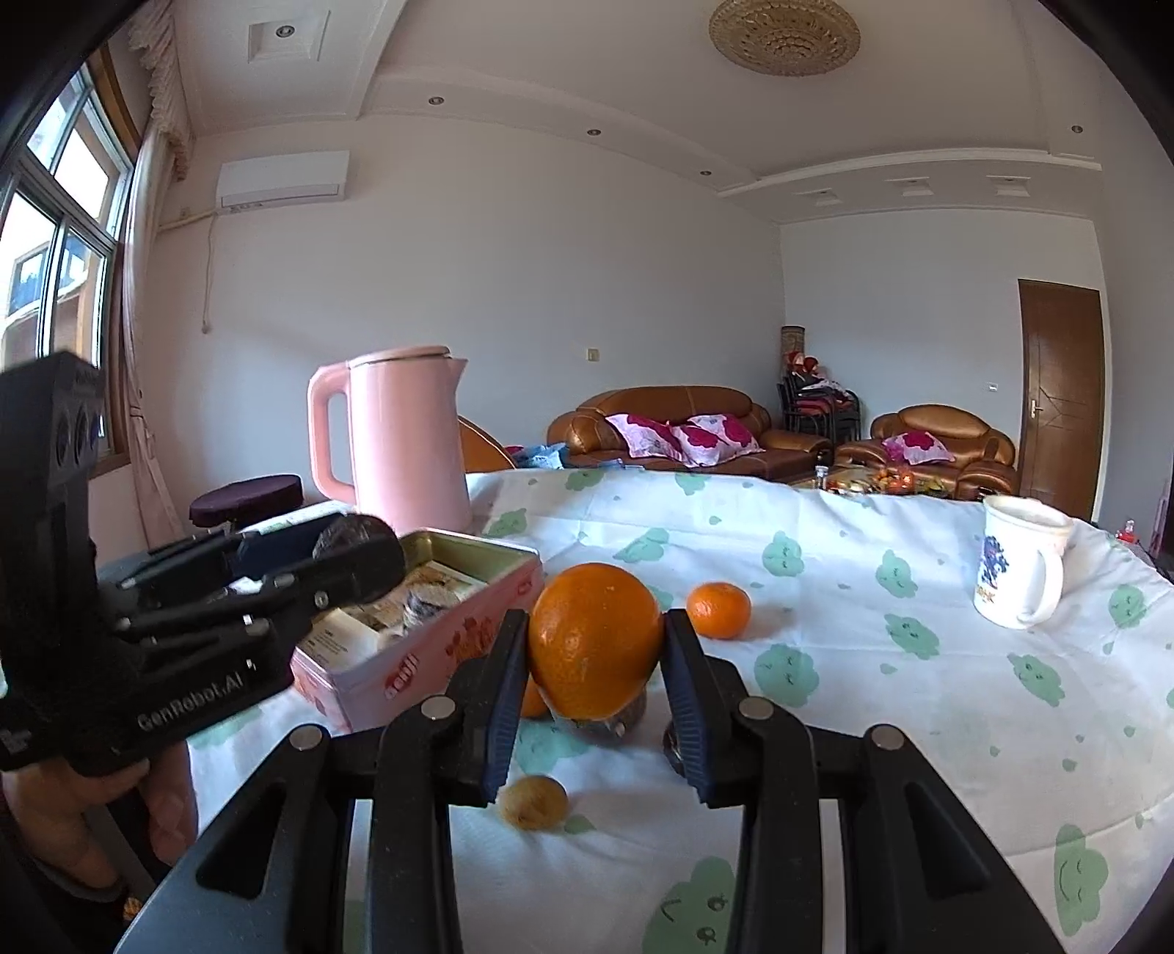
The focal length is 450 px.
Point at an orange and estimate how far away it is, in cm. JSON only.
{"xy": [596, 630], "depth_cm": 10.2}
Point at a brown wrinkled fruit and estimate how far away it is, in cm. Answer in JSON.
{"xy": [536, 803], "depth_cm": 15.7}
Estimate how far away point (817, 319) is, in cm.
397.1
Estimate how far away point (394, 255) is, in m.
2.156
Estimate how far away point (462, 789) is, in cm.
6.4
